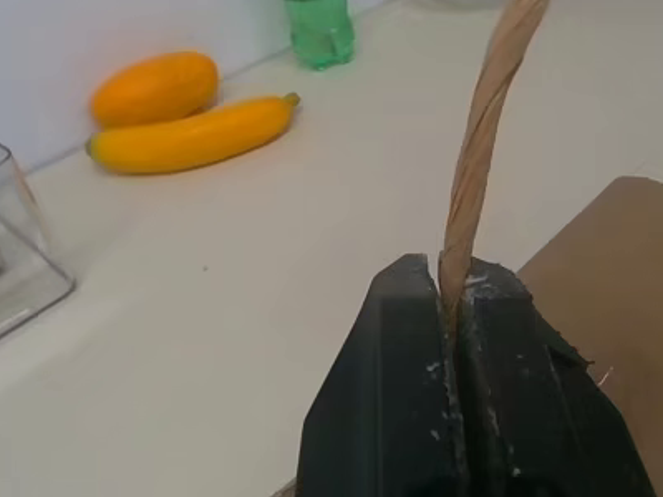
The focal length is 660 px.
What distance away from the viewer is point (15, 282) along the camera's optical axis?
1.402 ft

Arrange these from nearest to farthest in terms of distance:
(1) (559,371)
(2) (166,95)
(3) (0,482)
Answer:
1. (1) (559,371)
2. (3) (0,482)
3. (2) (166,95)

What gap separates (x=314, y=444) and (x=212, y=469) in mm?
246

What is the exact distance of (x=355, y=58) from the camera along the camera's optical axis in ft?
2.113

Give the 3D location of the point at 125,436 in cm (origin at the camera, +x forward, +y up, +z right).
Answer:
(31.8, -8.8, -9.6)

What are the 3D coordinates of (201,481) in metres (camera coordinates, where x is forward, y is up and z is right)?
(0.289, -0.099, -0.055)

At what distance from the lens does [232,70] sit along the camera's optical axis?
65.0 cm

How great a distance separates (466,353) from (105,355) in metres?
0.327

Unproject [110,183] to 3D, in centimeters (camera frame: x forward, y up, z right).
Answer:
(51.9, 5.2, -17.1)

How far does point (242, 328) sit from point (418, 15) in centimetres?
48.4

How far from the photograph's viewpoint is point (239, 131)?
1.673 feet

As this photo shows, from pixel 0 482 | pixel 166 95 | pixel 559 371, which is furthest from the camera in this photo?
pixel 166 95

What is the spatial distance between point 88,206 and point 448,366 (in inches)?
18.57

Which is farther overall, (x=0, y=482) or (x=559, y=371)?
(x=0, y=482)

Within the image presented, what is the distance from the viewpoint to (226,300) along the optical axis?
0.383 meters

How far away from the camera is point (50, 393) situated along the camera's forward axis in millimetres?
349

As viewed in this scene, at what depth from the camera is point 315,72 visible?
24.93 inches

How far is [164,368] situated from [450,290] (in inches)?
11.54

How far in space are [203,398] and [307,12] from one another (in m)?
0.399

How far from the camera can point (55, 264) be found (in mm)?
432

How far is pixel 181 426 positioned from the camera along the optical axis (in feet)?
1.037

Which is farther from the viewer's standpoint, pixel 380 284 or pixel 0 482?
pixel 0 482
